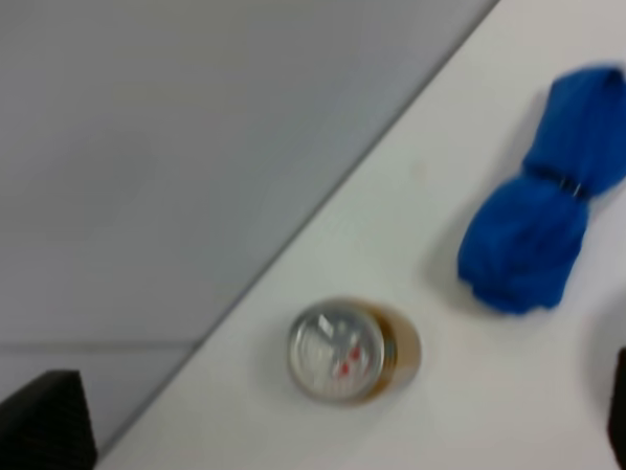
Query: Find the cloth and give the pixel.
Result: (550, 231)
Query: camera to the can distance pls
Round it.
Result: 36 cm
